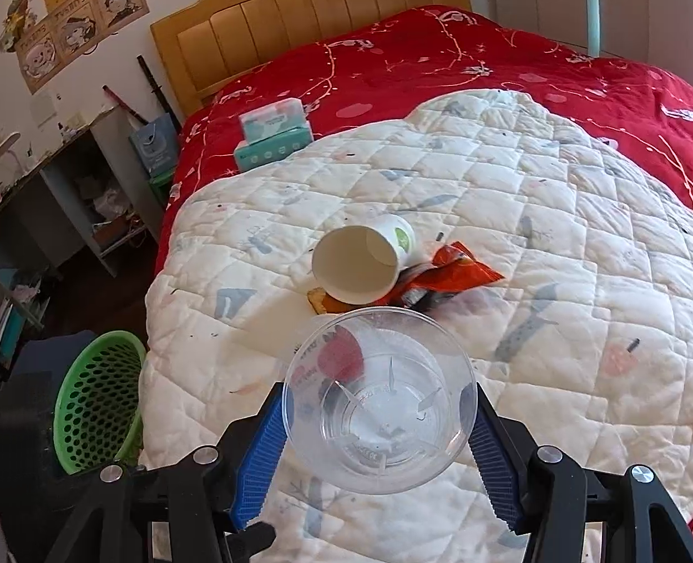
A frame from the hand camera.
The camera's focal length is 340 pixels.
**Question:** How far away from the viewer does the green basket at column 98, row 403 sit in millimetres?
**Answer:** 512

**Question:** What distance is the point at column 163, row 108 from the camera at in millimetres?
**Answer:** 1522

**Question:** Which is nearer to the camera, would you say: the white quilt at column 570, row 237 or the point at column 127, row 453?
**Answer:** white quilt at column 570, row 237

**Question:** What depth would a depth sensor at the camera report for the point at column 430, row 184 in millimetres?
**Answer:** 416

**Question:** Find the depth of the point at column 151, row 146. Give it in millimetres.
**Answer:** 1473

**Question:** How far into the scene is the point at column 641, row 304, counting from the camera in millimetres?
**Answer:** 202

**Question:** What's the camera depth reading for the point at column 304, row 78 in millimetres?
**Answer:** 1153

